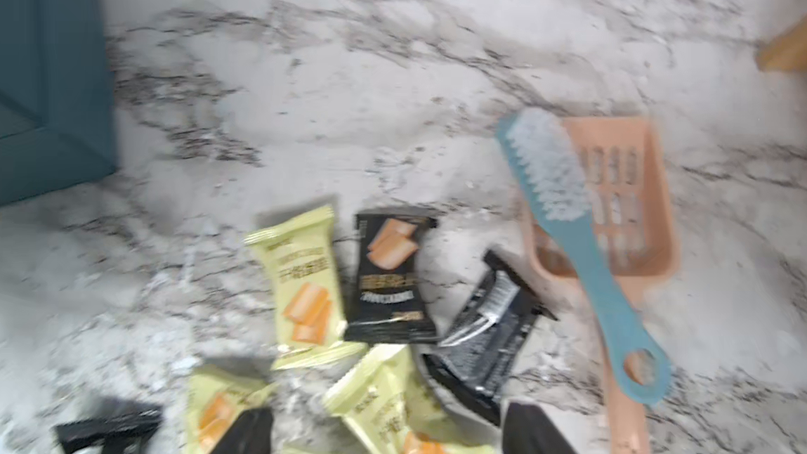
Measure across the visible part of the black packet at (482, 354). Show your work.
True size: about 7.1 cm
Edge pixels: (456, 398), (526, 283)
Size in pixels = sqrt((526 - 456)^2 + (398 - 283)^2) = 135 px
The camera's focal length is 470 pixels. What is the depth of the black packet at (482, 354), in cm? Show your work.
Depth = focal length * true size / size in pixels = 470 * 7.1 / 135 = 24.7 cm
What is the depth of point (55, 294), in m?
0.296
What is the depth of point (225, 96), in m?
0.334
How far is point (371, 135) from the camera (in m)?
0.323
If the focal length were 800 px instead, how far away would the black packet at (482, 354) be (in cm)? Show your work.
Depth = focal length * true size / size in pixels = 800 * 7.1 / 135 = 42.1 cm
